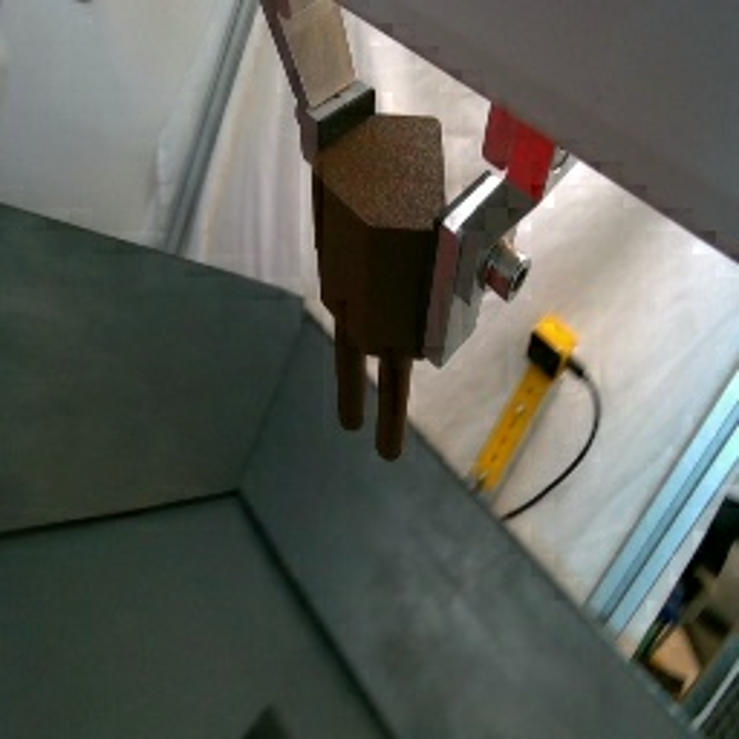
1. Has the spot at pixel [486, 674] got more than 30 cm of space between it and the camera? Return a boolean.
true
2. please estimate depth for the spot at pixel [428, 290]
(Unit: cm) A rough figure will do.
12 cm
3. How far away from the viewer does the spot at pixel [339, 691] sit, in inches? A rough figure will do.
17 in
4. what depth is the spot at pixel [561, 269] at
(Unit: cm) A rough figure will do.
59 cm
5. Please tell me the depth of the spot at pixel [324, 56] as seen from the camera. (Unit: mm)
125 mm
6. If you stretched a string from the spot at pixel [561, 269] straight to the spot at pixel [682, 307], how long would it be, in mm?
139 mm
